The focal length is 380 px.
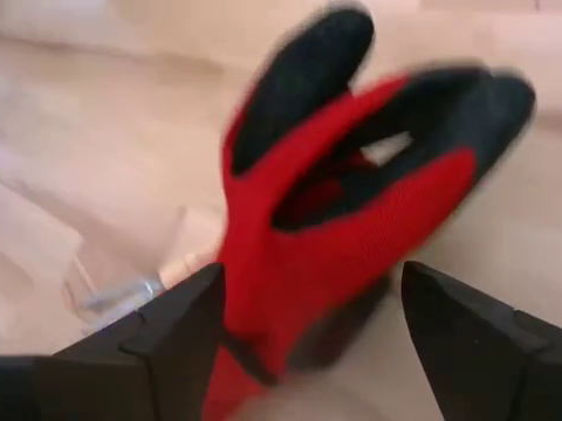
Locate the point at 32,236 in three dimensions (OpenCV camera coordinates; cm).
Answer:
(-19.0, 2.0, 28.8)

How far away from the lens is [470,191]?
9.4 cm

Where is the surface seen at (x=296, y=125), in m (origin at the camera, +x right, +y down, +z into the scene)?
(0.005, -0.027, 0.121)

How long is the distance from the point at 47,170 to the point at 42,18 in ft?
0.607

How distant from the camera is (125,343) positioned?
61 millimetres

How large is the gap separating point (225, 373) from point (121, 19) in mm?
298

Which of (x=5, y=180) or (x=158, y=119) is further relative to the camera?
(x=5, y=180)

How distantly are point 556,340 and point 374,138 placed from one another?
0.245 feet

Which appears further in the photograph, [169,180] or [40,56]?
[40,56]

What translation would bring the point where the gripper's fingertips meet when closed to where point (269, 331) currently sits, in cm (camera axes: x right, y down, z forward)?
(-1.4, 2.3, 2.2)

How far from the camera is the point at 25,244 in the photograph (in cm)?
29.0

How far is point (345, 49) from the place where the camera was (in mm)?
119

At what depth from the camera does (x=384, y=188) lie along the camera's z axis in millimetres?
100

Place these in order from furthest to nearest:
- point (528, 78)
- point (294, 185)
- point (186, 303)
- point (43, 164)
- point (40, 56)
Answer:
1. point (40, 56)
2. point (43, 164)
3. point (528, 78)
4. point (294, 185)
5. point (186, 303)

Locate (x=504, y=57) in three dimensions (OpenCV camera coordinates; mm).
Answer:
(97, -66, 163)

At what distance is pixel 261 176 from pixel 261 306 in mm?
43

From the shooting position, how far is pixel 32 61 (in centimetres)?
36.4

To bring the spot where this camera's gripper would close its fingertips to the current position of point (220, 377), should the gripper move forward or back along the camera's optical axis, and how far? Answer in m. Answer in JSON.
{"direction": "forward", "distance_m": 0.035}

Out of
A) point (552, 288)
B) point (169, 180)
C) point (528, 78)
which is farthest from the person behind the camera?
point (169, 180)

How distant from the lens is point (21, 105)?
35.1 cm

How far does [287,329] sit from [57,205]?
0.233 m

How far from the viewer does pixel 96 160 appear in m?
0.275

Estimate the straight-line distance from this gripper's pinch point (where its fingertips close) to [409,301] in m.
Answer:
0.026

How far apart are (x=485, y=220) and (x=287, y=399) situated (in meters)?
0.114

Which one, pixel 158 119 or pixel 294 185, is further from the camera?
pixel 158 119

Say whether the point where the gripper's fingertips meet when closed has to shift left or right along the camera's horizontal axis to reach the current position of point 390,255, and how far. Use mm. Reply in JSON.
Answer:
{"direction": "right", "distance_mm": 19}

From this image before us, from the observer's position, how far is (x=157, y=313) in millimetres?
72
